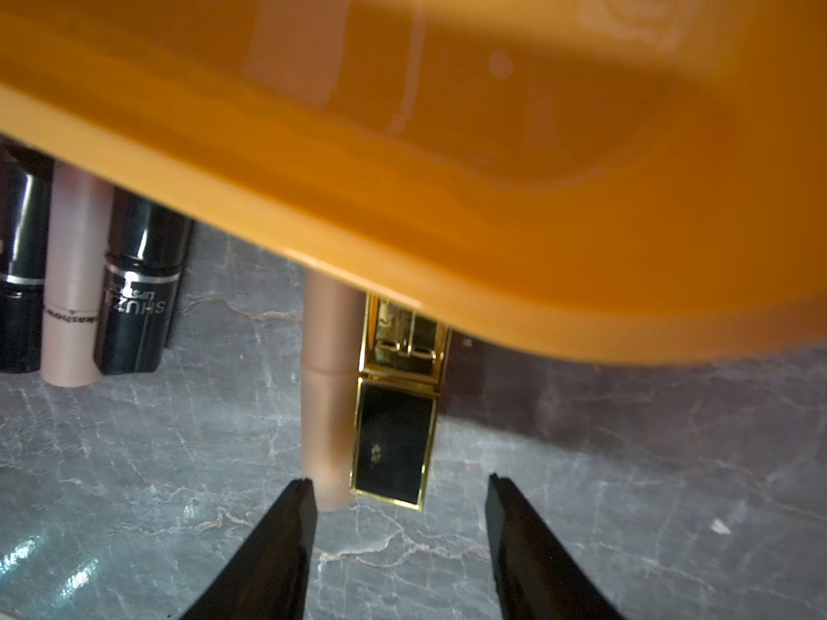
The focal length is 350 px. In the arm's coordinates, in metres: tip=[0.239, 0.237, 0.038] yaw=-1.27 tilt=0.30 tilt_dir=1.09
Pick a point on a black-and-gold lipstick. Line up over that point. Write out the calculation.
Black-and-gold lipstick: at (394, 439)
Spot straight below the gripper: (403, 482)
Error right in the picture ≈ -0.003 m
Error up in the picture ≈ 0.014 m
Picture right, in the arm's axes = (cos(yaw), sin(yaw)) = (cos(-1.27), sin(-1.27)) = (0.296, -0.955)
Picture up, in the arm's axes = (-sin(yaw), cos(yaw)) = (0.955, 0.296)
Move = error right * picture right + error up * picture up = -0.003 * (0.296, -0.955) + 0.014 * (0.955, 0.296) = (0.012, 0.007) m
Target = tip + move = (0.239, 0.237) + (0.012, 0.007) = (0.251, 0.244) m
Distance to move = sqrt(0.012^2 + 0.007^2) = 0.014 m
Lined up before the move (within 0.02 m)? 0.014 < 0.02, so yes
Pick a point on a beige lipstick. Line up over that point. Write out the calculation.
Beige lipstick: at (329, 386)
Spot straight below the gripper: (403, 482)
Error right in the picture ≈ -0.023 m
Error up in the picture ≈ 0.025 m
Picture right, in the arm's axes = (cos(yaw), sin(yaw)) = (cos(-1.27), sin(-1.27)) = (0.296, -0.955)
Picture up, in the arm's axes = (-sin(yaw), cos(yaw)) = (0.955, 0.296)
Move = error right * picture right + error up * picture up = -0.023 * (0.296, -0.955) + 0.025 * (0.955, 0.296) = (0.017, 0.029) m
Target = tip + move = (0.239, 0.237) + (0.017, 0.029) = (0.256, 0.266) m
Distance to move = sqrt(0.017^2 + 0.029^2) = 0.034 m
Lined up before the move (within 0.02 m)? 0.034 >= 0.02, so no
